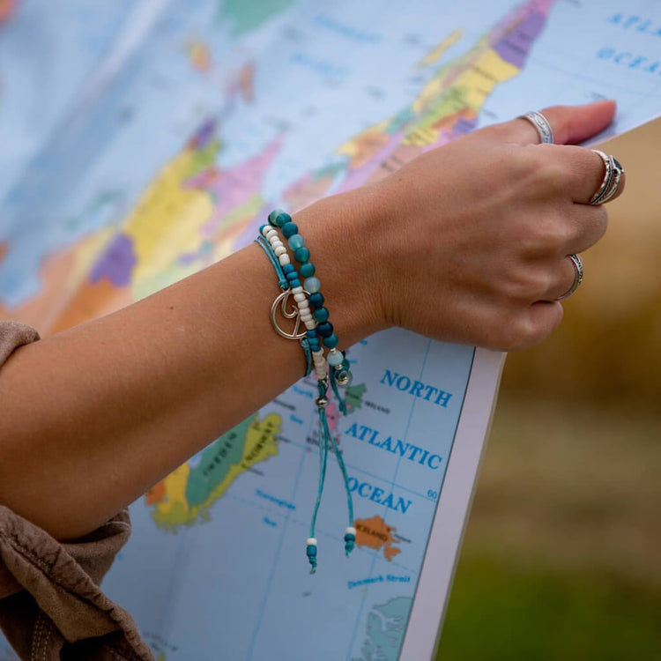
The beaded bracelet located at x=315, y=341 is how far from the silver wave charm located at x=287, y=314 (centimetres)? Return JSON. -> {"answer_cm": 1.5}
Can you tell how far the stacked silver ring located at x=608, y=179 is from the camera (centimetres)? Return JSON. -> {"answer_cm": 40.8}
